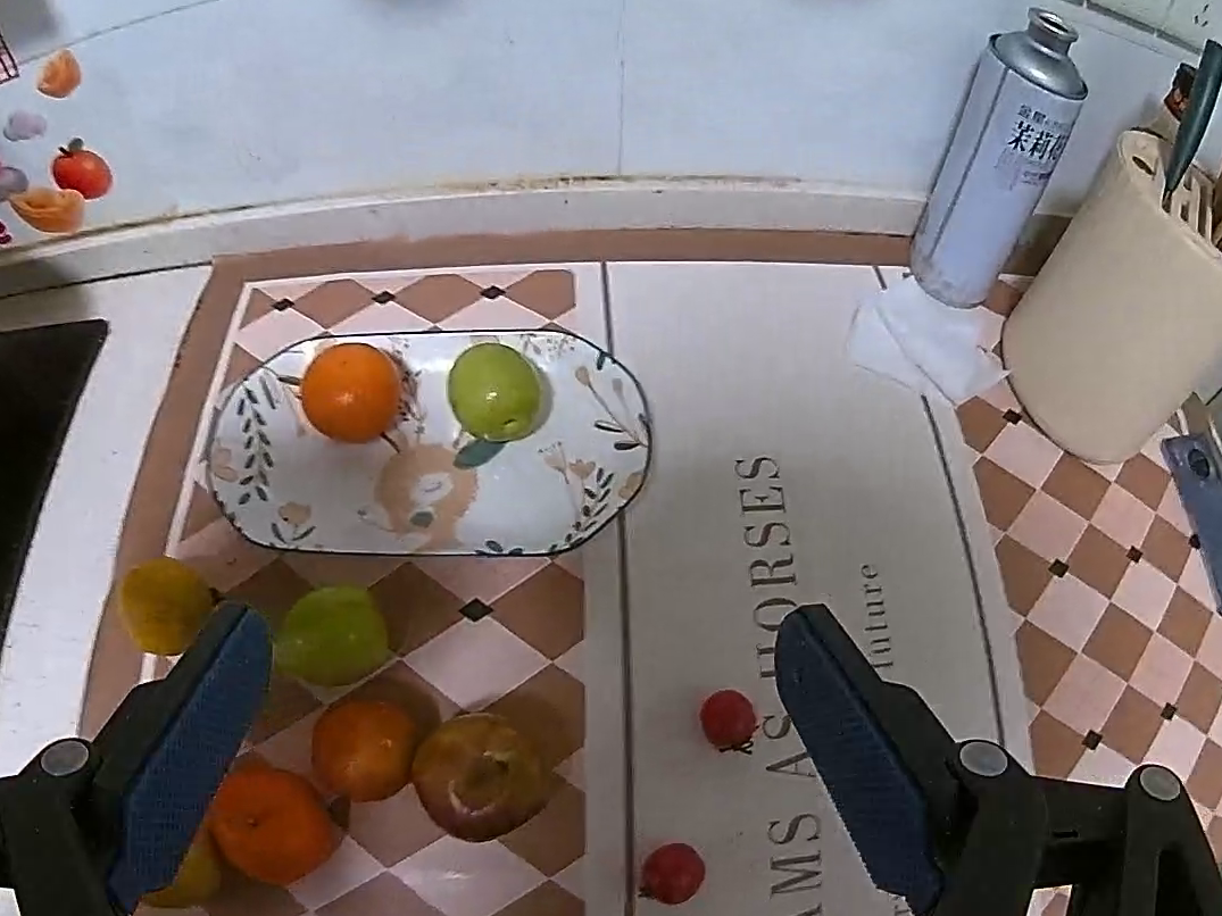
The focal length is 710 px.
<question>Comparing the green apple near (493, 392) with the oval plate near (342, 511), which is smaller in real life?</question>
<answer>green apple</answer>
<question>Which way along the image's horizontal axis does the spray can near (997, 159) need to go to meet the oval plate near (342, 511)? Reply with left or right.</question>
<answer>left</answer>
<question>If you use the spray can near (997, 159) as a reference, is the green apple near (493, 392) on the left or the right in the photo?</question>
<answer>left</answer>
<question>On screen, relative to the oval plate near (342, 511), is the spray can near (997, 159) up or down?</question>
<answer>up</answer>
